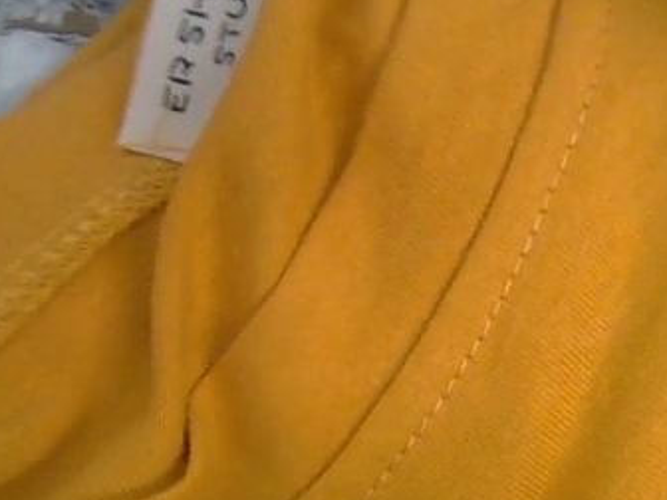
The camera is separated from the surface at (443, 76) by 9.0 centimeters.
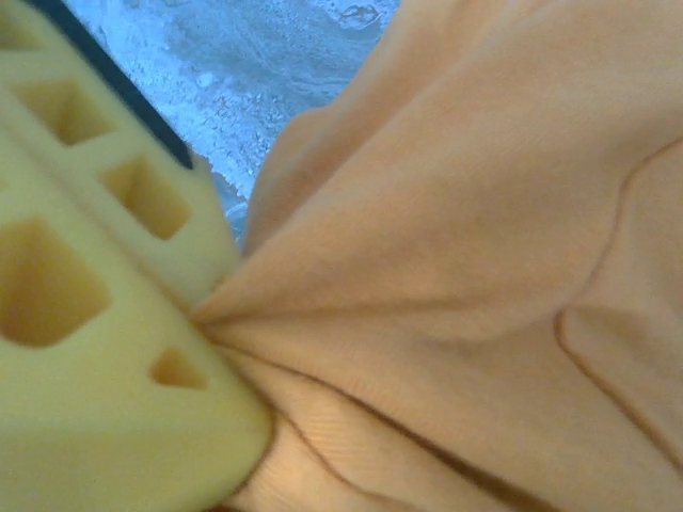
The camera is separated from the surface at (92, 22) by 30.9 centimeters.
